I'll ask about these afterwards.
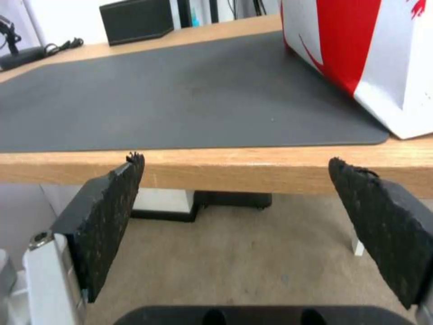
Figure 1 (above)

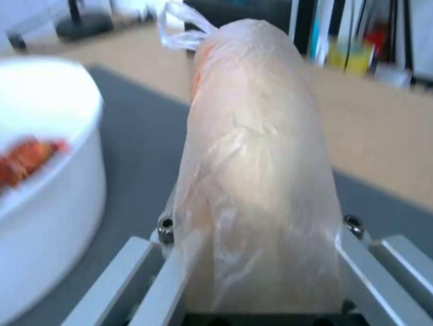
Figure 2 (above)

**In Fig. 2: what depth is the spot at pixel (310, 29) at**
642 millimetres.

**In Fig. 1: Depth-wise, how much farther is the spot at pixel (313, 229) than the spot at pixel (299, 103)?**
839 millimetres.

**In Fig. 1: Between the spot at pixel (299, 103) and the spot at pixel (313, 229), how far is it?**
972 millimetres.

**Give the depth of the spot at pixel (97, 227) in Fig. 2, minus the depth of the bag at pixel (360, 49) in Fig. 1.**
52 millimetres.

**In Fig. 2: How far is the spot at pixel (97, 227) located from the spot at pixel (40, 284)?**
63 millimetres.

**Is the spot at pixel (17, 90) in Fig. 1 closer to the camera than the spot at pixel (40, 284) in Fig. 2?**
No.

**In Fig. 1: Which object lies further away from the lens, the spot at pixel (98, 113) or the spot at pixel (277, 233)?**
The spot at pixel (277, 233).

